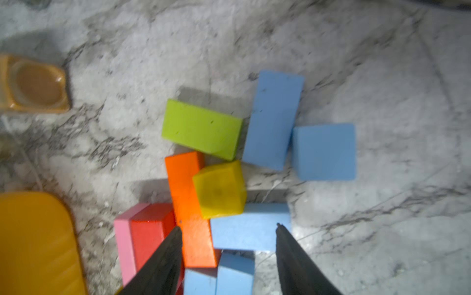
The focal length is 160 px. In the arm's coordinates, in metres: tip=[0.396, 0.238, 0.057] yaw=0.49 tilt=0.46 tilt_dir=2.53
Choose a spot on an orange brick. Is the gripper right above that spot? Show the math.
Orange brick: at (189, 209)
Going straight down, the gripper lands at: (238, 213)
Offset right in the image ≈ -0.040 m
Offset up in the image ≈ -0.001 m
Image right, in the arm's axes = (cos(yaw), sin(yaw)) = (cos(0.49), sin(0.49)) = (0.882, 0.471)
Image up, in the arm's axes = (-sin(yaw), cos(yaw)) = (-0.471, 0.882)
Move = offset right × image right + offset up × image up = -0.040 × (0.882, 0.471) + (-0.001) × (-0.471, 0.882) = (-0.035, -0.020) m
Goal = tip + move = (0.396, 0.238) + (-0.035, -0.020) = (0.361, 0.218) m
Distance to move = √((-0.035)² + (-0.020)²) = 0.040 m
Lined up (within 0.02 m)? 0.040 ≥ 0.02, so no
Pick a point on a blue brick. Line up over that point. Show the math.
Blue brick: at (249, 230)
Going straight down, the gripper lands at: (238, 213)
Offset right in the image ≈ 0.008 m
Offset up in the image ≈ -0.011 m
Image right, in the arm's axes = (cos(yaw), sin(yaw)) = (cos(0.49), sin(0.49)) = (0.882, 0.471)
Image up, in the arm's axes = (-sin(yaw), cos(yaw)) = (-0.471, 0.882)
Move = offset right × image right + offset up × image up = 0.008 × (0.882, 0.471) + (-0.011) × (-0.471, 0.882) = (0.012, -0.006) m
Goal = tip + move = (0.396, 0.238) + (0.012, -0.006) = (0.408, 0.232) m
Distance to move = √(0.012² + (-0.006)²) = 0.013 m
Already lined up (within 0.02 m)? 0.013 < 0.02, so yes
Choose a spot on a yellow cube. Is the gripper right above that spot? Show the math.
Yellow cube: at (220, 188)
Going straight down, the gripper lands at: (238, 213)
Offset right in the image ≈ -0.011 m
Offset up in the image ≈ 0.022 m
Image right, in the arm's axes = (cos(yaw), sin(yaw)) = (cos(0.49), sin(0.49)) = (0.882, 0.471)
Image up, in the arm's axes = (-sin(yaw), cos(yaw)) = (-0.471, 0.882)
Move = offset right × image right + offset up × image up = -0.011 × (0.882, 0.471) + 0.022 × (-0.471, 0.882) = (-0.020, 0.014) m
Goal = tip + move = (0.396, 0.238) + (-0.020, 0.014) = (0.376, 0.252) m
Distance to move = √((-0.020)² + 0.014²) = 0.024 m
Lined up (within 0.02 m)? 0.024 ≥ 0.02, so no
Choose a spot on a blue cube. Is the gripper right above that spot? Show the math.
Blue cube: at (324, 151)
Going straight down, the gripper lands at: (238, 213)
Offset right in the image ≈ 0.051 m
Offset up in the image ≈ 0.047 m
Image right, in the arm's axes = (cos(yaw), sin(yaw)) = (cos(0.49), sin(0.49)) = (0.882, 0.471)
Image up, in the arm's axes = (-sin(yaw), cos(yaw)) = (-0.471, 0.882)
Move = offset right × image right + offset up × image up = 0.051 × (0.882, 0.471) + 0.047 × (-0.471, 0.882) = (0.023, 0.065) m
Goal = tip + move = (0.396, 0.238) + (0.023, 0.065) = (0.419, 0.303) m
Distance to move = √(0.023² + 0.065²) = 0.069 m
Lined up (within 0.02 m)? 0.069 ≥ 0.02, so no
